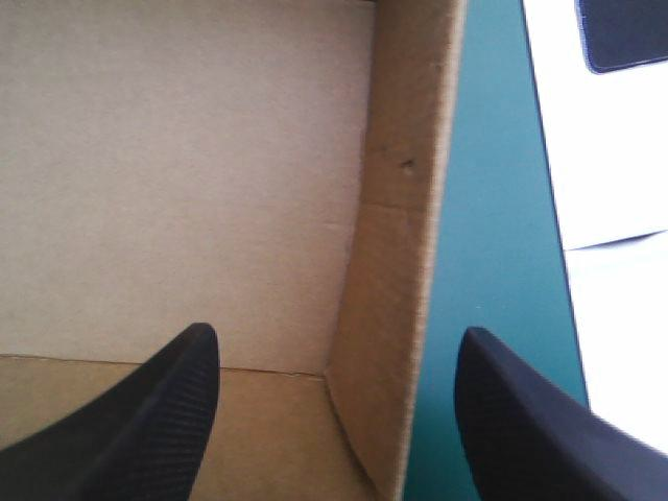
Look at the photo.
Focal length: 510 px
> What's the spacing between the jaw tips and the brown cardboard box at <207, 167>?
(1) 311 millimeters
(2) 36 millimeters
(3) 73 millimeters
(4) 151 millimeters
4
